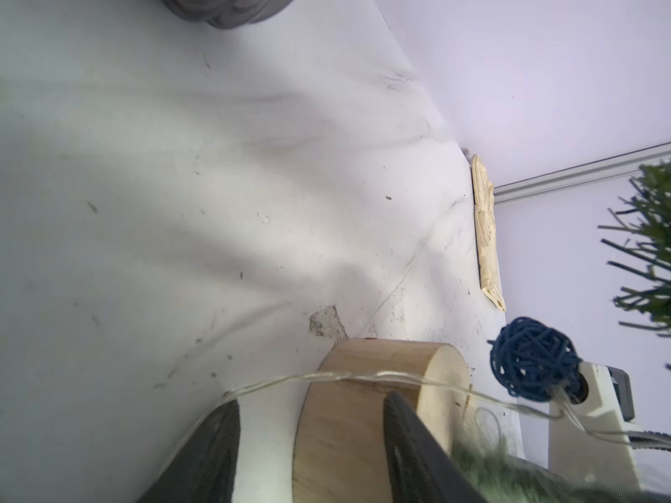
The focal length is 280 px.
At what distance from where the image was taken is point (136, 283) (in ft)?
0.250

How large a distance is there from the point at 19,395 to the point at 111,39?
3.56 inches

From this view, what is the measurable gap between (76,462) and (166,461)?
0.071 feet

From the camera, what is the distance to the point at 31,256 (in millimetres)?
60

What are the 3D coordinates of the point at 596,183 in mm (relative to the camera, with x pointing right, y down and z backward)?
(547, -134, -631)

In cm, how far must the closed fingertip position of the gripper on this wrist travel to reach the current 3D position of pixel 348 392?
2.2

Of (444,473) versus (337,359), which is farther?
(337,359)

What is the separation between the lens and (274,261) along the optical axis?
119 mm

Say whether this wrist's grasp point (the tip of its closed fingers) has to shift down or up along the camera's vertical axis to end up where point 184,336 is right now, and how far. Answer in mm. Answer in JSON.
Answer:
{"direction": "up", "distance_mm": 25}

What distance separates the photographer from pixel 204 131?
100 millimetres

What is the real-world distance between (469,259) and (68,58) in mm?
452

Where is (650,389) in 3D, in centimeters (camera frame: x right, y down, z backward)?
(52.9, 21.7, -51.6)

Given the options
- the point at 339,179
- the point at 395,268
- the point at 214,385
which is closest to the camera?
the point at 214,385

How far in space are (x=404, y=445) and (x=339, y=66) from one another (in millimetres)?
201

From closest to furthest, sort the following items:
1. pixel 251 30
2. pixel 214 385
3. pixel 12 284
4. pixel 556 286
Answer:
1. pixel 12 284
2. pixel 214 385
3. pixel 251 30
4. pixel 556 286

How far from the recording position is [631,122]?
487 millimetres

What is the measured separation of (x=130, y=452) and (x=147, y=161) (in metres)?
0.076

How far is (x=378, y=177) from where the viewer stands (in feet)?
0.709

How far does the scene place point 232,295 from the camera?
0.330 feet

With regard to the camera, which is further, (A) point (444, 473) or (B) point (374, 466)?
(B) point (374, 466)

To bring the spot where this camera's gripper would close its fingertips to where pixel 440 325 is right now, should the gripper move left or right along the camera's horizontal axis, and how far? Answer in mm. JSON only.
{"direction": "right", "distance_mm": 106}

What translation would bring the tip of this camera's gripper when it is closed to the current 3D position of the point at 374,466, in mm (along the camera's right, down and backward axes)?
(19, 19, -2)

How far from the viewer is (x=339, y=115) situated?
18.0 centimetres

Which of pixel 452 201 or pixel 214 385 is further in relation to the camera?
pixel 452 201

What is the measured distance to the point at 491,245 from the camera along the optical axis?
1.796 feet

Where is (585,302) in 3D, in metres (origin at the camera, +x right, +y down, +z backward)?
(0.491, 0.094, -0.593)

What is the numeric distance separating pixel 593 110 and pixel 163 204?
24.26 inches
